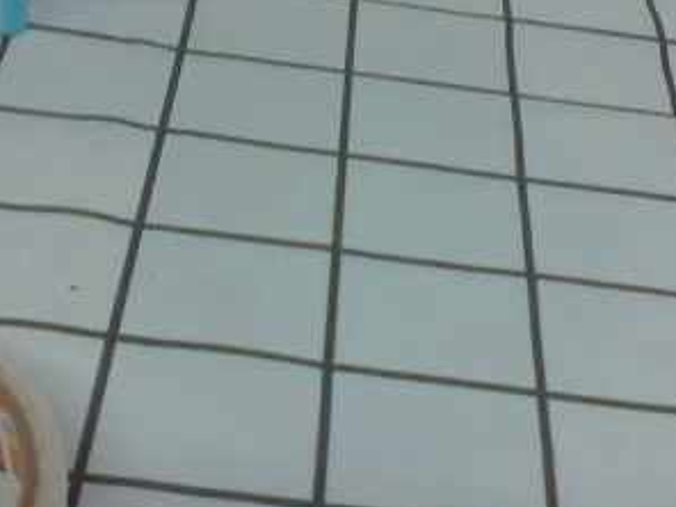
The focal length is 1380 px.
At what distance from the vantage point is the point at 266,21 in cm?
42.6

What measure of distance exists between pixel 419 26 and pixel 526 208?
0.301 ft

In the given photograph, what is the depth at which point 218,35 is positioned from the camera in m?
0.416

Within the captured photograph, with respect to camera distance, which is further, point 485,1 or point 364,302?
point 485,1

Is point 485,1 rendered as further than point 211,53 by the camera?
Yes

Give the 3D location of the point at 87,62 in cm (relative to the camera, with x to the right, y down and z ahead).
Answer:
(-7.2, -5.5, 39.5)

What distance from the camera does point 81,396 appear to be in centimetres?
29.9

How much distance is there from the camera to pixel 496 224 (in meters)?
0.366

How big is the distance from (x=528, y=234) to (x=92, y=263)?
0.378 feet

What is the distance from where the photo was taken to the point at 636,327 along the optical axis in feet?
1.128

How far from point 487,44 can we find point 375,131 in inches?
2.58

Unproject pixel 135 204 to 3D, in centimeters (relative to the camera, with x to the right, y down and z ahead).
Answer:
(-5.2, -1.3, 35.1)

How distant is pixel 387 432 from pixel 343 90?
133 millimetres

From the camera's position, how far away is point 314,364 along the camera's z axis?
0.317 metres

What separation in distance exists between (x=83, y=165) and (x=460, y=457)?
0.129m

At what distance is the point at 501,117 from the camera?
0.405 metres

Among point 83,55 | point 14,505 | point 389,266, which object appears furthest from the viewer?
point 83,55

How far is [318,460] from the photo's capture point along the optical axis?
295 millimetres

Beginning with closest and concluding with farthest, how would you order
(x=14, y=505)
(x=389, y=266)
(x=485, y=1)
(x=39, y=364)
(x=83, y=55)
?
(x=14, y=505)
(x=39, y=364)
(x=389, y=266)
(x=83, y=55)
(x=485, y=1)

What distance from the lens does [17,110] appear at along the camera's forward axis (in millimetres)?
373

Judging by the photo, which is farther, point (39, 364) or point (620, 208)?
point (620, 208)

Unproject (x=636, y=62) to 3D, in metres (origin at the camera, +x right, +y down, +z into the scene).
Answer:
(0.094, -0.061, 0.441)

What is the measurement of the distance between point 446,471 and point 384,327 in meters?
0.044
